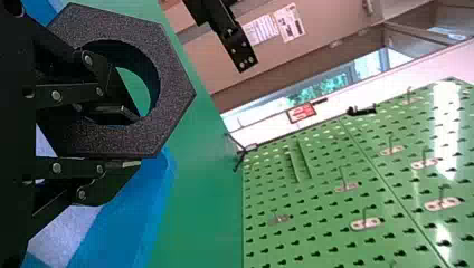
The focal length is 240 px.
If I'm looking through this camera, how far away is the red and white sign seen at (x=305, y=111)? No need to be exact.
That's 160 cm.

